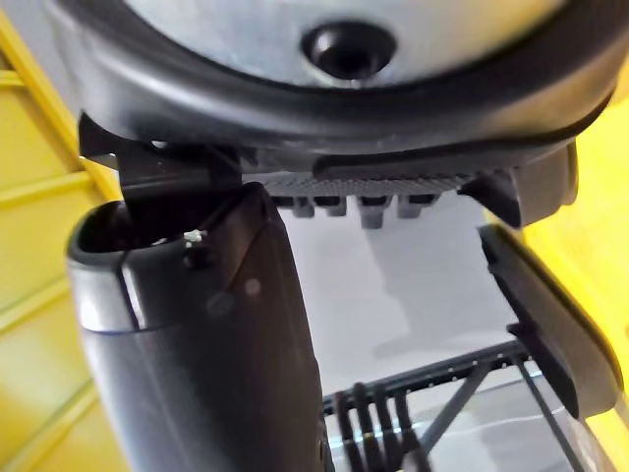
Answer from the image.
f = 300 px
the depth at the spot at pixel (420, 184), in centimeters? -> 7.6 cm
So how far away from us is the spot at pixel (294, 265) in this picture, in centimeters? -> 8.6 cm
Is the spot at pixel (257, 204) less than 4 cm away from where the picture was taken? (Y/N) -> N
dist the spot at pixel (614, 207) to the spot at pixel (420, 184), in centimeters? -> 13.7 cm
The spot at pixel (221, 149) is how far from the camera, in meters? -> 0.066 m
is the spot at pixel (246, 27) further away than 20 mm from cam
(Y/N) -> Y
